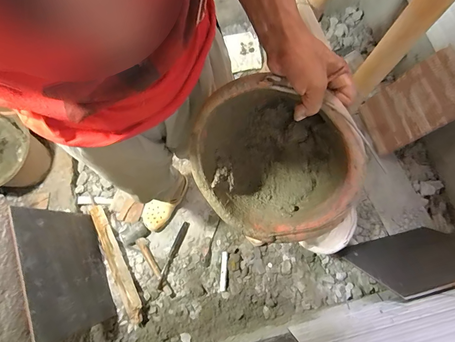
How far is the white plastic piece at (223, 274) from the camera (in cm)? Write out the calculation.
Edges: (225, 251), (222, 291)
Actual size ≈ 15.9 cm
Size in the image = √((225 − 222)² + (291 − 251)²) = 40 px
Focal length ≈ 300 px
Depth = focal length × actual size ÷ size in the image = 300 × 15.9 ÷ 40 = 119.2 cm
